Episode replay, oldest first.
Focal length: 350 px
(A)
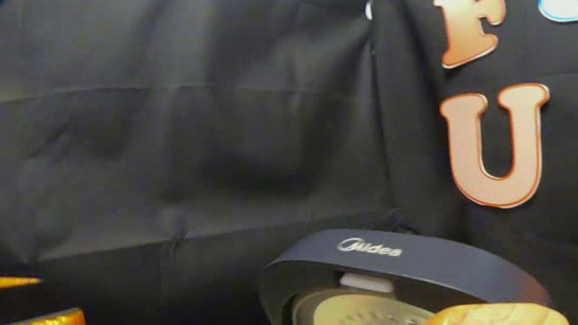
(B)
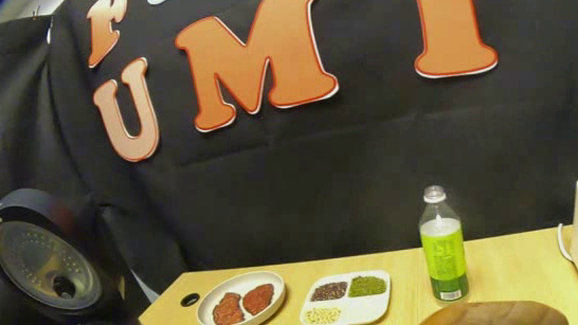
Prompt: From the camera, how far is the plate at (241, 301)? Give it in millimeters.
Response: It's roughly 662 mm from the lens.

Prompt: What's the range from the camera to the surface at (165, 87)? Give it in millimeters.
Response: The surface at (165, 87) sits about 842 mm away.

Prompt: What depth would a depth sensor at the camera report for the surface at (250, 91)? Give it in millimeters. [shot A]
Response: The surface at (250, 91) sits about 992 mm away.

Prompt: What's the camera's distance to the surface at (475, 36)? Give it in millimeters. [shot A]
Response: Maybe 727 mm.

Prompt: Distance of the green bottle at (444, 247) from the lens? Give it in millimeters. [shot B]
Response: Close to 412 mm.

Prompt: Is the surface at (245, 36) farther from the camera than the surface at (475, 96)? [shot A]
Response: yes

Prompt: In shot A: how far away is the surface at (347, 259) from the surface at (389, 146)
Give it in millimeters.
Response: 965 mm or so.

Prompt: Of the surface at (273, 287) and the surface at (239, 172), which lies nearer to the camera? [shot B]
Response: The surface at (273, 287), I think.

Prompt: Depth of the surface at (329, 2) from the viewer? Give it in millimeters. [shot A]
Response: About 1181 mm from the camera.

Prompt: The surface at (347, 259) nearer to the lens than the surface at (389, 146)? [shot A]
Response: yes

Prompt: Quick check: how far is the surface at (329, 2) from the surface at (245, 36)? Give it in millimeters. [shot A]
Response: roughly 397 mm

